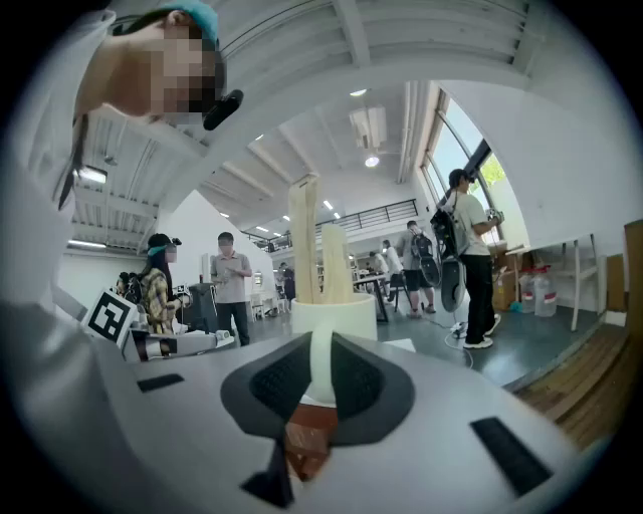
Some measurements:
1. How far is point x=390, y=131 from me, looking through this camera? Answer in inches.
170 inches.
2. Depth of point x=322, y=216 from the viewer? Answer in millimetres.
8139 millimetres.
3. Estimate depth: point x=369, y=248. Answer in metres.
7.57 metres.
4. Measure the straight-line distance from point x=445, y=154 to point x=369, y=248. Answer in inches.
206 inches.
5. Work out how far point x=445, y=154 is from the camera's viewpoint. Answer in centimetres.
317 centimetres.
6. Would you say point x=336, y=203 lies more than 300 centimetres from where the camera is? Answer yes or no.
Yes.
